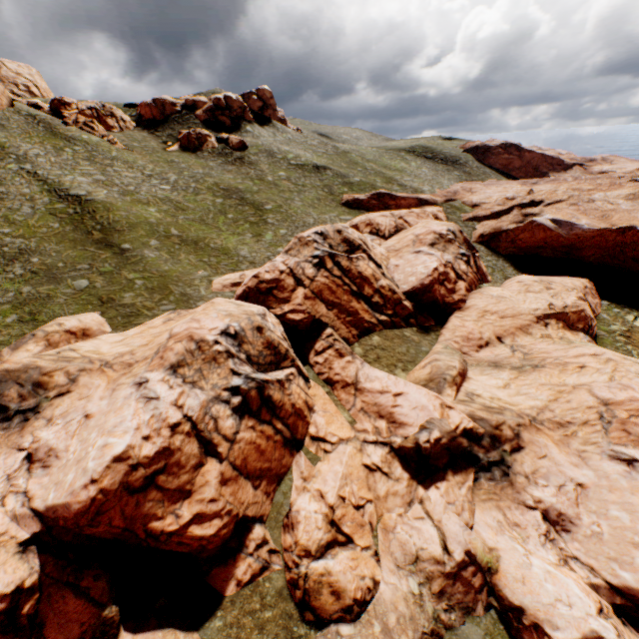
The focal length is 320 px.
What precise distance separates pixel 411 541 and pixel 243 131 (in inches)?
2865

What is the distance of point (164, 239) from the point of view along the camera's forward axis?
3569 centimetres

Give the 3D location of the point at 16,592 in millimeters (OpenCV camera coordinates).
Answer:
(-11048, 9956, 11648)

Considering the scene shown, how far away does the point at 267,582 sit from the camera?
1545 cm

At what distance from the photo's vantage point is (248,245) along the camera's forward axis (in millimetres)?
39000

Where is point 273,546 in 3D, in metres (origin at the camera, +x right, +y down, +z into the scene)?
(-2.37, 11.59, 16.30)

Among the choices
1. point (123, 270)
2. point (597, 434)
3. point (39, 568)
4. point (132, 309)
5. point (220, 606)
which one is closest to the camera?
point (39, 568)

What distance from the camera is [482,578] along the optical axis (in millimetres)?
16031

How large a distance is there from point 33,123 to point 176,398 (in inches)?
2237

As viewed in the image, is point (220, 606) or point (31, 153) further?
point (31, 153)

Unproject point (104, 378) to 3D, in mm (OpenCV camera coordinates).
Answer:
(-12964, 3579, 19250)

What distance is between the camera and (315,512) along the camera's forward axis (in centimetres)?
1694

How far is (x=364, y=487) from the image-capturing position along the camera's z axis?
1888cm

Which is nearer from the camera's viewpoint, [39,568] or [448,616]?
[39,568]

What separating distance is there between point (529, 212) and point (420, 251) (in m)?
22.9

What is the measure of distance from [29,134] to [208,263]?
35.6 m

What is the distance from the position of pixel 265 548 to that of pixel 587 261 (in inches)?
2157

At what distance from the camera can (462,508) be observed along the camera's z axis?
1838 cm

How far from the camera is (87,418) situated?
16.5 meters

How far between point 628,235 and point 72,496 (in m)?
60.2

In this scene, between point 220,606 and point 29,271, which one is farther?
point 29,271

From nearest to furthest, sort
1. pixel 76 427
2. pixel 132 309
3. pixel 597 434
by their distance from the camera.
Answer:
pixel 76 427, pixel 597 434, pixel 132 309

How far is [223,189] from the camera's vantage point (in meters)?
49.7
